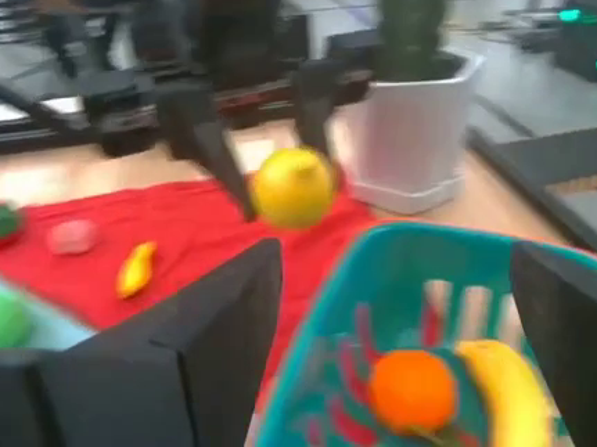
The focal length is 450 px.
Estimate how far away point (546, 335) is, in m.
0.09
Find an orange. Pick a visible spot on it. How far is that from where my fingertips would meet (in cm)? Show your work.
Where the fingertips would meet: pixel (399, 274), depth ≈ 10.9 cm
Orange: pixel (413, 390), depth ≈ 26.6 cm
Forward = object depth - fingertip depth = 26.6 - 10.9 = 15.7 cm
Right of the fingertips ≈ 2.4 cm
Down from the fingertips ≈ 9.6 cm
Straight-line distance = √(forward² + right² + down²) = √(15.7² + 2.4² + 9.6²) = 18.6 cm
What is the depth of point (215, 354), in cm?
6.9
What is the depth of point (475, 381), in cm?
29.1
